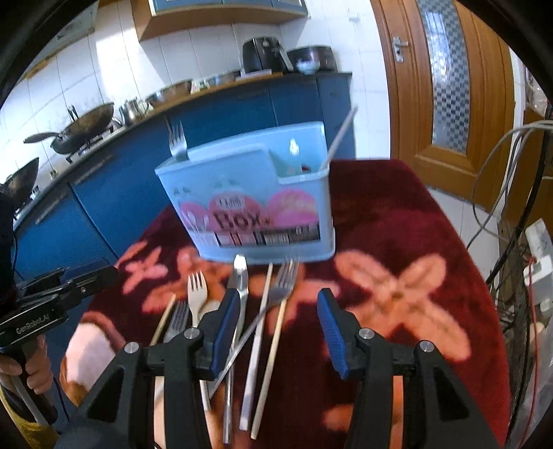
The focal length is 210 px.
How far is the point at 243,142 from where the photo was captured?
0.231 metres

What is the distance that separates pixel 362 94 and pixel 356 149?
468 mm

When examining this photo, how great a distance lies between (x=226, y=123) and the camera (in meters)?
0.717

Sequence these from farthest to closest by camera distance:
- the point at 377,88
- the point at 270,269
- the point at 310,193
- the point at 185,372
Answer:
the point at 377,88
the point at 270,269
the point at 310,193
the point at 185,372

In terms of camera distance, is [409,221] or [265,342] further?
[409,221]

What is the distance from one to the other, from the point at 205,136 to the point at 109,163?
0.362 metres

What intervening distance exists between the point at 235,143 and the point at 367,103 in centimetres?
143.9

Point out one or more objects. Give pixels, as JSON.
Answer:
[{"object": "metal chopstick", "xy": [341, 133]}, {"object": "wok", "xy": [82, 127]}, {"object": "rack", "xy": [518, 207]}]

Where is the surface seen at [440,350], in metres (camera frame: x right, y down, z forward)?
(0.140, 0.094, 0.122)

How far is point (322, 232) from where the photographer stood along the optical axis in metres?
0.226

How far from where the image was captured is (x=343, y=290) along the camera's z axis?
0.671ft

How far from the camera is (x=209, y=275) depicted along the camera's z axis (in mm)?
261

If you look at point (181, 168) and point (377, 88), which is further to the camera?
point (377, 88)

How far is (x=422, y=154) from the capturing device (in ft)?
3.652

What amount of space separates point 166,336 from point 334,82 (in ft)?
4.860

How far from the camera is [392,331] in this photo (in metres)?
0.153

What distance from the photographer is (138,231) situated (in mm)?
628

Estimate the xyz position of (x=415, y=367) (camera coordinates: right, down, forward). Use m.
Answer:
(0.053, 0.048, 0.057)
